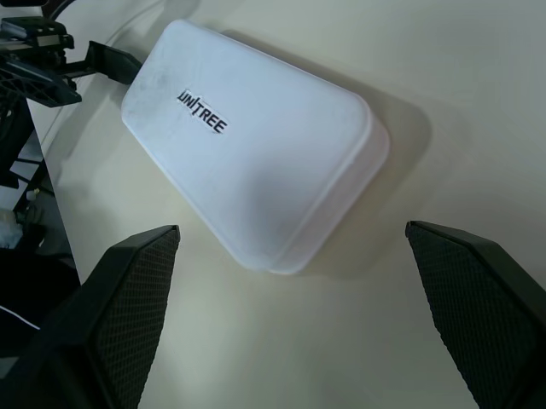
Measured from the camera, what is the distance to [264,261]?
131mm

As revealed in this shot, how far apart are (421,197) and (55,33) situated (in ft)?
0.93

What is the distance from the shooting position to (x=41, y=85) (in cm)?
22.7

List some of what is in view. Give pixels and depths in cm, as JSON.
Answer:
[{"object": "white box", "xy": [255, 162], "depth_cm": 14.5}]

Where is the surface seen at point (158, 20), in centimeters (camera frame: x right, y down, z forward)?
(-10.4, -17.4, 31.5)

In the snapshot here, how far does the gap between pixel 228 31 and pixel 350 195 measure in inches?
6.99

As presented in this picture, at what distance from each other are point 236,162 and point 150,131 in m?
0.08

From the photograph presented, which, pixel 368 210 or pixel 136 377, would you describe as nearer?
pixel 136 377

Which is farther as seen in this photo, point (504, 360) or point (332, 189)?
point (332, 189)

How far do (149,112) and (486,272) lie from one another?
7.77 inches

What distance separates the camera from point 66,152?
0.38 m

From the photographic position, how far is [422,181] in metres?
0.14

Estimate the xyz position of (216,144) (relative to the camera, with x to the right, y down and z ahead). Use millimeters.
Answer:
(-25, -29, 164)

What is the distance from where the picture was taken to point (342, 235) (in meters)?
0.15

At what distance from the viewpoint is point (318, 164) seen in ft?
0.42

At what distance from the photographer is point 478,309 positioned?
0.07 meters

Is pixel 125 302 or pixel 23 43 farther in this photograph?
pixel 23 43

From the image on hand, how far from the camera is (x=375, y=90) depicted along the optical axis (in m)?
0.16
